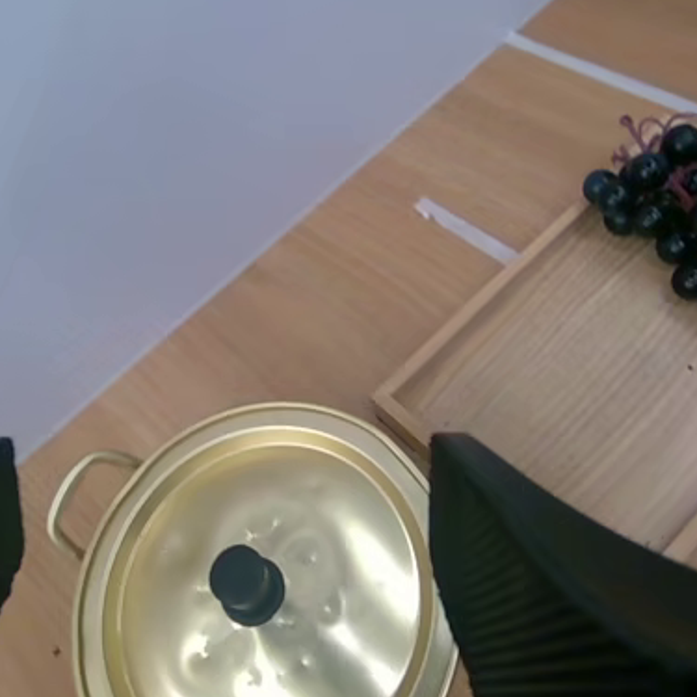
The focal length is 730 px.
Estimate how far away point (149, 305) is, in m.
0.463
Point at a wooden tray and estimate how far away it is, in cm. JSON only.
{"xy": [644, 404], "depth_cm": 36.8}
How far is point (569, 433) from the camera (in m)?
0.369
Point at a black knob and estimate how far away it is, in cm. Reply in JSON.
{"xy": [246, 584], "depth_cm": 27.9}
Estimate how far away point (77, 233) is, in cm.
39.7
